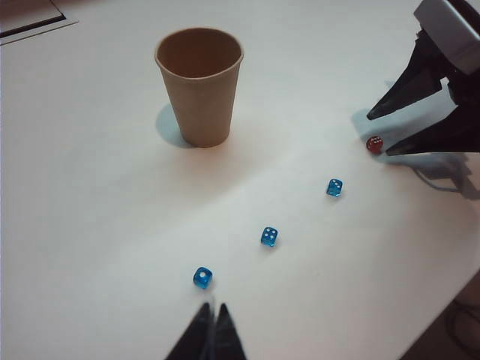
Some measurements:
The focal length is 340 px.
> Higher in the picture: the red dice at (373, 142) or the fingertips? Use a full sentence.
The red dice at (373, 142) is higher in the picture.
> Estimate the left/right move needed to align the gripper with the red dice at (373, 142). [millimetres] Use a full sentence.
The arm's lateral step to align the jaws with the red dice at (373, 142) is 136 millimetres to the right.
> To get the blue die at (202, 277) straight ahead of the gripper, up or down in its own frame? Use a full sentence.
In the gripper's frame, pointing straight at the blue die at (202, 277) requires the gripper to move down.
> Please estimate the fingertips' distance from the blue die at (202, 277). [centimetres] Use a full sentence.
The blue die at (202, 277) lies roughly 17 centimetres from the fingertips.
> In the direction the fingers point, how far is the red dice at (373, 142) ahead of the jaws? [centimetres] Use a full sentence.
In the gripper's forward direction, the gap from the tips to the red dice at (373, 142) measures 26 centimetres.
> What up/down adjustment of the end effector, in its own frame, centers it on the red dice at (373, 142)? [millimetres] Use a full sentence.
For the arm to point straight at the red dice at (373, 142), its up/down shift in the end effector's frame is 55 millimetres down.
